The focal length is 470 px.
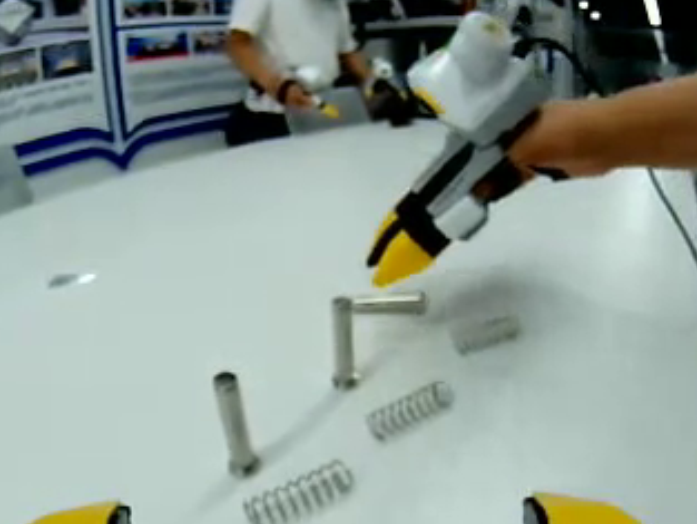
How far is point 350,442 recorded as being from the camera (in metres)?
0.241

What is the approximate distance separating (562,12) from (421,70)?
3.536m

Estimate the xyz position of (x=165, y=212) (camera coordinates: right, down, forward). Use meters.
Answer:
(-0.283, -0.079, 0.694)

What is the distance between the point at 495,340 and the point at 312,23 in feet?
4.740

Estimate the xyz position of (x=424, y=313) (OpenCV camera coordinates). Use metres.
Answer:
(0.060, 0.040, 0.370)

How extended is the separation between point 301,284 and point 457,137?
190mm

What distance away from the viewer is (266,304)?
0.396 m

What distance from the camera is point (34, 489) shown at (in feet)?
0.638

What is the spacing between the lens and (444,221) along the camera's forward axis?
0.311m

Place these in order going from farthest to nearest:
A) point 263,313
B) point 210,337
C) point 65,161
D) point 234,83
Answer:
point 234,83
point 65,161
point 263,313
point 210,337

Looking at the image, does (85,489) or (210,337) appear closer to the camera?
(85,489)

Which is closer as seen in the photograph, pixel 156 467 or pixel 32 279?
pixel 156 467

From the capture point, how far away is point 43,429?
0.241 metres

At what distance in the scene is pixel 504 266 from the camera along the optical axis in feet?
1.475

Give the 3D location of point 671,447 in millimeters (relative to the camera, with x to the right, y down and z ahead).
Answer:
(189, 102, 210)

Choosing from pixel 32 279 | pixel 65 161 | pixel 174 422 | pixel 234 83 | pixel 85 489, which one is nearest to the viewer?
pixel 85 489

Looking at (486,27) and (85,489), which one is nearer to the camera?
(85,489)

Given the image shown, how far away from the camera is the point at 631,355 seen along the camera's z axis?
0.972 ft

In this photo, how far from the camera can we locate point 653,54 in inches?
138.11

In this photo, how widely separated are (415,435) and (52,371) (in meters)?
0.267

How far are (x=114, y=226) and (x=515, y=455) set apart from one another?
2.077 ft

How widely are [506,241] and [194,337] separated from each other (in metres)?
0.349

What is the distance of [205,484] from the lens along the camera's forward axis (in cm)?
21.1
